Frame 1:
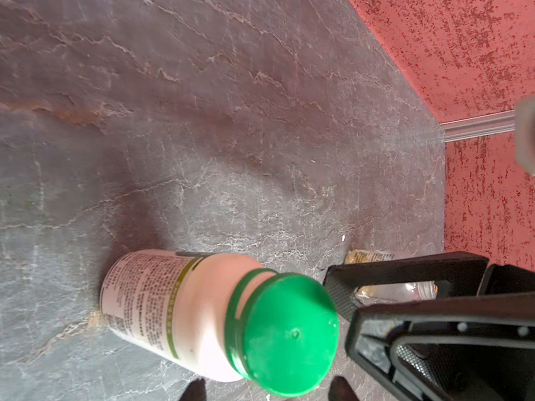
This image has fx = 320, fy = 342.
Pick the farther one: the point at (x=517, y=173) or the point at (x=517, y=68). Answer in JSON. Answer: {"estimate": "point at (x=517, y=173)"}
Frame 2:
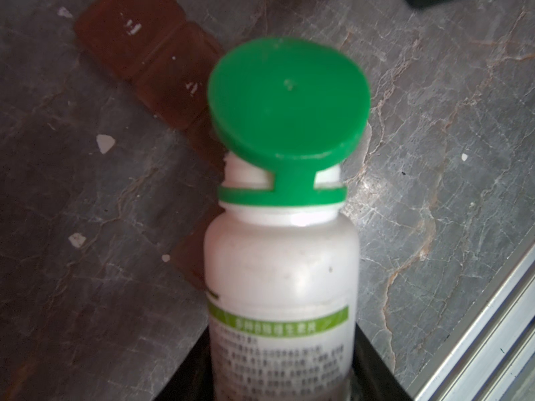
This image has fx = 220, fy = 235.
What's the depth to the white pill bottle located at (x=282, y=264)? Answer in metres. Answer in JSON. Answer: {"estimate_m": 0.054}
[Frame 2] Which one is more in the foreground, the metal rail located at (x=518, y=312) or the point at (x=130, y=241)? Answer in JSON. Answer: {"estimate": "point at (x=130, y=241)"}
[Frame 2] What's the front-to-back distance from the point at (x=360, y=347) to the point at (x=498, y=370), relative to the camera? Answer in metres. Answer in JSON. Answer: {"estimate_m": 0.091}
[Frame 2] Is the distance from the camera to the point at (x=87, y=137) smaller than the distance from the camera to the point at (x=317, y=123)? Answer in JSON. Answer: {"estimate": false}
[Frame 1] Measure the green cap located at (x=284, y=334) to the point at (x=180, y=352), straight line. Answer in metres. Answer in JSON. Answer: {"estimate_m": 0.046}
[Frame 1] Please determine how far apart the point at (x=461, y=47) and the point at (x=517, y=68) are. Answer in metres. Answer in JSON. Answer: {"estimate_m": 0.131}
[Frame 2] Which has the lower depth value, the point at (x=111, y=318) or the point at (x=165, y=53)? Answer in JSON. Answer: {"estimate": "point at (x=165, y=53)"}
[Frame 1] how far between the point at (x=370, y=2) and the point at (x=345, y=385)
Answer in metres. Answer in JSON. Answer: {"estimate_m": 0.492}
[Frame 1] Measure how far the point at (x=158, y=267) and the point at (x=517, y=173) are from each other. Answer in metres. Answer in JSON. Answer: {"estimate_m": 0.816}
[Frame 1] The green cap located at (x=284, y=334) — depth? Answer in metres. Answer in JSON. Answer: {"estimate_m": 0.109}
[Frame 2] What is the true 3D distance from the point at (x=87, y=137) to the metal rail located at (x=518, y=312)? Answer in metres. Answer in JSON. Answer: {"estimate_m": 0.300}
